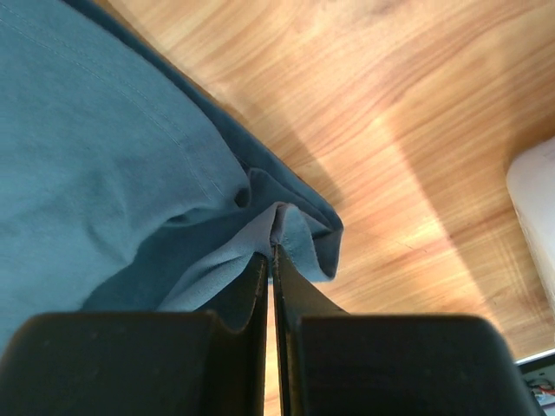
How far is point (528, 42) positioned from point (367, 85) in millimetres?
77

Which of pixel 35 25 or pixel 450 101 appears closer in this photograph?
pixel 35 25

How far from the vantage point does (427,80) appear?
165 mm

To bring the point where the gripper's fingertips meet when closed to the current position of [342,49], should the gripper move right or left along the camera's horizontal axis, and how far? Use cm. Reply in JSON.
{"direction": "right", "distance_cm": 3.3}

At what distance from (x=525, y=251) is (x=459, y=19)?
19.5 centimetres

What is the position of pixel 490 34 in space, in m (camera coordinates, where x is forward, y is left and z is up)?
(0.154, -0.101, 0.080)

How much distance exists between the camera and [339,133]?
0.593ft

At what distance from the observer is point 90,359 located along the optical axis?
31mm

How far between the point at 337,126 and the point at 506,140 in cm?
10.1

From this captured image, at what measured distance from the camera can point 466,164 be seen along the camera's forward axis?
0.653 feet

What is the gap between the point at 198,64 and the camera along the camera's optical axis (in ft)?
0.503

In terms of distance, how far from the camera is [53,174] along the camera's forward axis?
0.586 ft

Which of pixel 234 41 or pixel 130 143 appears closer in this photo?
pixel 234 41

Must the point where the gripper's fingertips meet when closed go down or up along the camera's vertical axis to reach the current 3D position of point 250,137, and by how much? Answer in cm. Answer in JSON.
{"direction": "up", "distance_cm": 5.6}

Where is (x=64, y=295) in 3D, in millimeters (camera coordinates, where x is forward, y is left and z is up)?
(224, 141, -60)

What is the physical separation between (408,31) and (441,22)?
0.049 feet

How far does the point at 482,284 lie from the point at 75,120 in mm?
315

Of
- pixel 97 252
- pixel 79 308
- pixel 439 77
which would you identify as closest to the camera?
pixel 439 77

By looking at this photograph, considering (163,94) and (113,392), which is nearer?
(113,392)

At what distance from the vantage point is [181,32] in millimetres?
145

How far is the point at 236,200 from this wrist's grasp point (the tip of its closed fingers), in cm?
4.9

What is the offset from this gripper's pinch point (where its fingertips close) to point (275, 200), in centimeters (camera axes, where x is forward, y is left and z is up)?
(4.1, -0.2, 2.4)

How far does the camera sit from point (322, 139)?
182 millimetres

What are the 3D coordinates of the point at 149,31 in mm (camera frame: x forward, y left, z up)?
(143, 53, 76)

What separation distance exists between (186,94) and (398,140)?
11.6cm

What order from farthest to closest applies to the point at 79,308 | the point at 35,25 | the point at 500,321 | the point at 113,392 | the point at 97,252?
the point at 500,321 → the point at 79,308 → the point at 97,252 → the point at 35,25 → the point at 113,392

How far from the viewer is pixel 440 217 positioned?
0.227 metres
